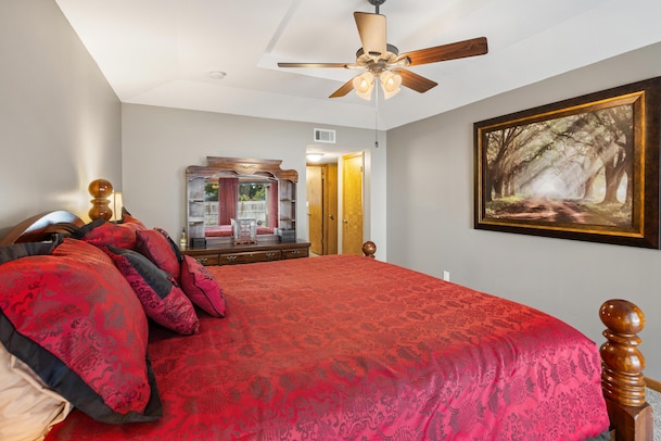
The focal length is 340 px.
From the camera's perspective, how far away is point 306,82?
3.64m

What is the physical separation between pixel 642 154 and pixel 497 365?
7.40 feet

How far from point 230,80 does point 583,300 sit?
3.84m

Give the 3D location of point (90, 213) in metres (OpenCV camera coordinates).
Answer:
(-1.48, -0.04, 2.08)

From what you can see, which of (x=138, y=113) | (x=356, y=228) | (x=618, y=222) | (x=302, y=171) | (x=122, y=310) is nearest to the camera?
(x=122, y=310)

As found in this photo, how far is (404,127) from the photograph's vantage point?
15.9 feet

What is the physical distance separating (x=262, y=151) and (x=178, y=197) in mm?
1167

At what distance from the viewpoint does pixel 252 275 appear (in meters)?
2.35

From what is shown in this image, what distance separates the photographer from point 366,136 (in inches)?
200

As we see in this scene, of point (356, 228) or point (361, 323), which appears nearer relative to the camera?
point (361, 323)

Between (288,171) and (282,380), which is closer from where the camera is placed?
(282,380)

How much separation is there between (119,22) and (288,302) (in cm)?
204

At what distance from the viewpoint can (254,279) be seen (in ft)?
7.29

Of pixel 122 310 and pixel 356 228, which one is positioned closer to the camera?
pixel 122 310

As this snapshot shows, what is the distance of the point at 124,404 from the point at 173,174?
359 cm

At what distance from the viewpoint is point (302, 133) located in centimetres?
462

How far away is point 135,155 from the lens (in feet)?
12.4

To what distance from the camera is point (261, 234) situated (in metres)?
4.31

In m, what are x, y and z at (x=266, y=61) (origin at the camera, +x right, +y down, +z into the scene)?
(-0.60, -1.49, 3.17)

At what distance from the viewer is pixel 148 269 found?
1.23 meters

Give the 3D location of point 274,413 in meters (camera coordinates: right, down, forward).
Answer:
(-0.15, 0.50, 0.86)

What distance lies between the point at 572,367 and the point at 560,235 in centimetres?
202

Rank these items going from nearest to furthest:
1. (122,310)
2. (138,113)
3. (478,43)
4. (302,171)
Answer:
(122,310)
(478,43)
(138,113)
(302,171)
